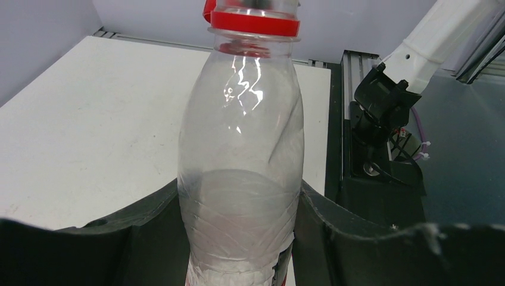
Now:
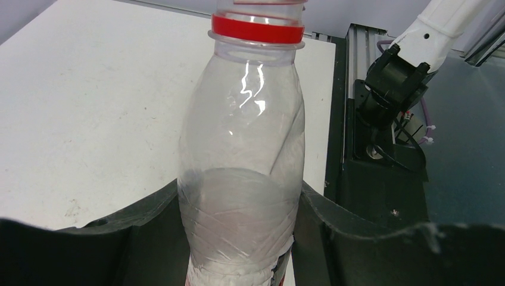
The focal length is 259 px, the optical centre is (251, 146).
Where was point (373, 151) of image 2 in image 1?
[370, 168]
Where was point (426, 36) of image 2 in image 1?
[407, 57]
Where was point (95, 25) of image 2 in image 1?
[110, 64]
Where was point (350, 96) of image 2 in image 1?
[346, 117]
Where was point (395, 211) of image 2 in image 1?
[394, 226]
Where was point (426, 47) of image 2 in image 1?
[406, 67]
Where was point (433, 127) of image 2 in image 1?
[428, 143]
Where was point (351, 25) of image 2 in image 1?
[345, 52]
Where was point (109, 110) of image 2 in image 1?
[121, 139]
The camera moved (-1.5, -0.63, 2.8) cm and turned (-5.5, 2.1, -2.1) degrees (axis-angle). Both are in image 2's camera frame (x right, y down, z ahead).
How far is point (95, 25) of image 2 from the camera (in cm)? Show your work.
Same point in image 1: (110, 64)
Lens distortion: small
Without the rotation = (110, 64) rotated by (5.5, -2.1, 2.1) degrees = (96, 28)
Shift in y = 28 - 25 = 3 px, too small to triangulate
Depth by eye ≈ 59.1 cm
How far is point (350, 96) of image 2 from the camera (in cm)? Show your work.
Same point in image 1: (346, 117)
Lens distortion: small
Without the rotation = (346, 117) rotated by (5.5, -2.1, 2.1) degrees = (338, 95)
Shift in x = 338 - 350 = -12 px
Pixels from centre = 338 - 251 = 87 px
Depth = (focal length * move right - pixels from centre * move ahead) / shift = (259 * (-1.5) - 87 * 2.8) / (-12) = (-388.5 - 243.6) / (-12) = -632.1 / (-12) = 52.7 cm
